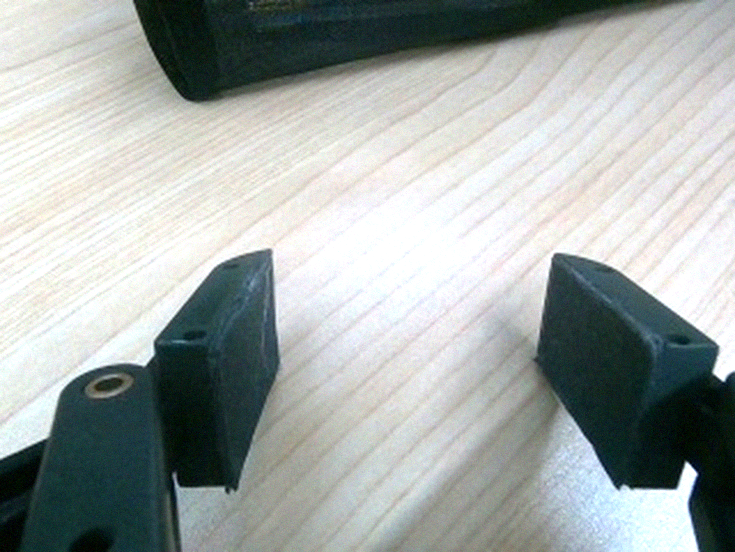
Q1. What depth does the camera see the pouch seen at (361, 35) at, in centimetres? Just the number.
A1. 14.0

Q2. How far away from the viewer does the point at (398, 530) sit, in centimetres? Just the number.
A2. 9.0

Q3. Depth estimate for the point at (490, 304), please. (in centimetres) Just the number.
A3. 11.2

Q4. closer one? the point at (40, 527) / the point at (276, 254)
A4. point at (40, 527)

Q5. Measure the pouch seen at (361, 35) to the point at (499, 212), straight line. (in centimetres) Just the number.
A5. 6.5

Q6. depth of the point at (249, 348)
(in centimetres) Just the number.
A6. 7.8

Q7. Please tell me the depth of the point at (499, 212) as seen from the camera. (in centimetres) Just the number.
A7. 12.4

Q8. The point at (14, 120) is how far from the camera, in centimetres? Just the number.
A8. 13.7

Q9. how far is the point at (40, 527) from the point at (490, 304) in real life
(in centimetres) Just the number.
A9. 9.0

